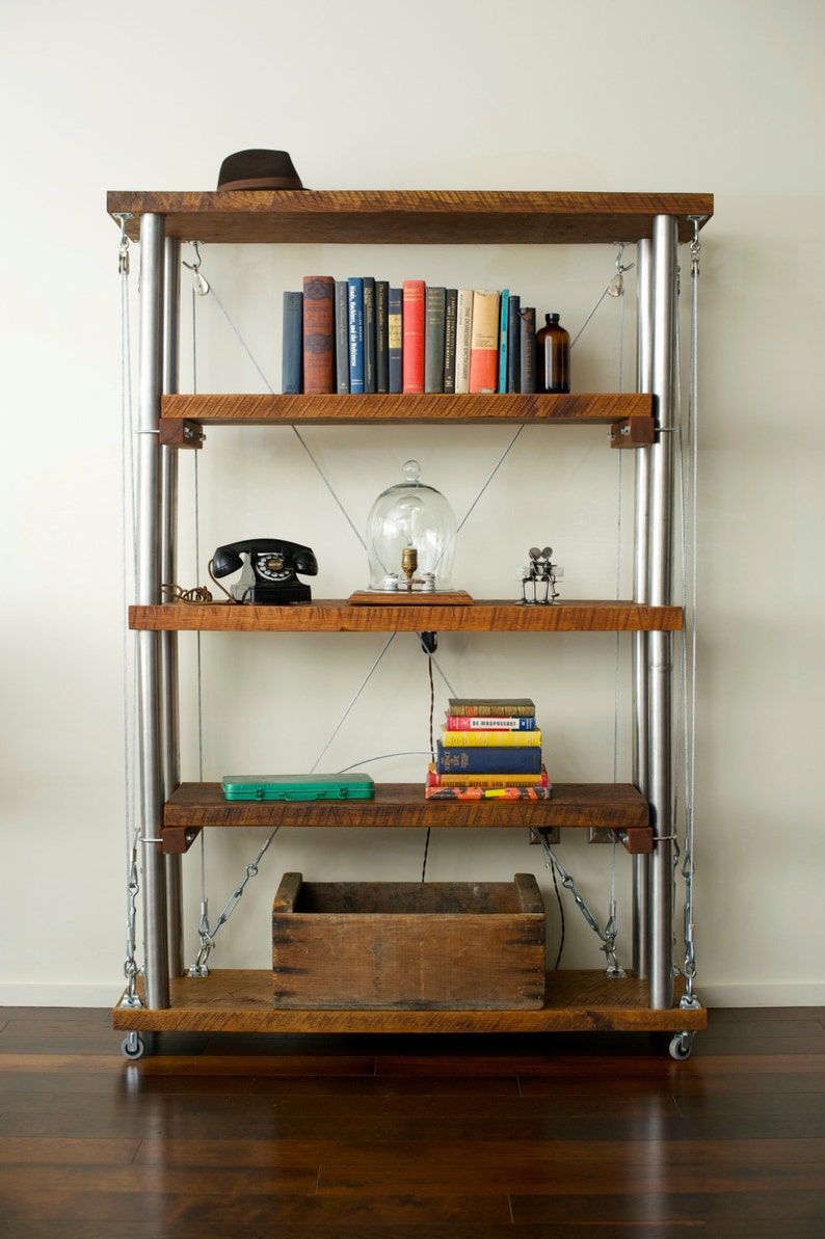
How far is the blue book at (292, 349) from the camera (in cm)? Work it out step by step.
Endpoints: (292, 291), (292, 394)
Actual size ~ 21.1 cm
Size in pixels = 394 - 291 = 103 px
Focal length ~ 1060 px
Distance from the camera = focal length * actual size / size in pixels = 1060 * 21.1 / 103 = 217.1 cm
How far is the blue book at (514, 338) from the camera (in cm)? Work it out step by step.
Endpoints: (515, 295), (513, 393)
Actual size ~ 20.0 cm
Size in pixels = sqrt((515 - 513)**2 + (393 - 295)**2) = 98 px
Distance from the camera = focal length * actual size / size in pixels = 1060 * 20.0 / 98 = 216.3 cm
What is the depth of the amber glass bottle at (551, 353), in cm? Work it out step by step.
Endpoints: (553, 313), (553, 393)
Actual size ~ 16.7 cm
Size in pixels = 393 - 313 = 80 px
Distance from the camera = focal length * actual size / size in pixels = 1060 * 16.7 / 80 = 221.3 cm
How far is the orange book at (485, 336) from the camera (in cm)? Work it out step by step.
Endpoints: (487, 292), (482, 394)
Actual size ~ 20.5 cm
Size in pixels = sqrt((487 - 482)**2 + (394 - 292)**2) = 102 px
Distance from the camera = focal length * actual size / size in pixels = 1060 * 20.5 / 102 = 213.0 cm
